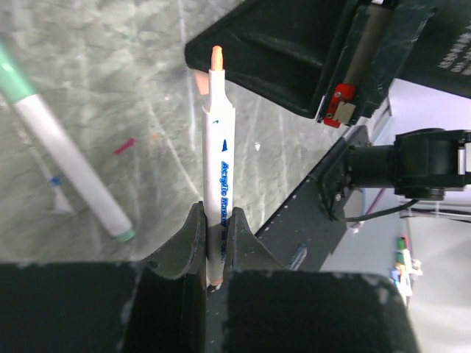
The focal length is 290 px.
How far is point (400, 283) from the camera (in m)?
0.657
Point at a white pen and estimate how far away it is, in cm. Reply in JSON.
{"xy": [219, 112], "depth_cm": 10.0}
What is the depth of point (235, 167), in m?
0.261
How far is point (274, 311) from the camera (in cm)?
3.1
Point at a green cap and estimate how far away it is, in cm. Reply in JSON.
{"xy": [15, 87], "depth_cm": 13.5}
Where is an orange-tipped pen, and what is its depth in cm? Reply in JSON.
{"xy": [216, 58], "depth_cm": 9.5}
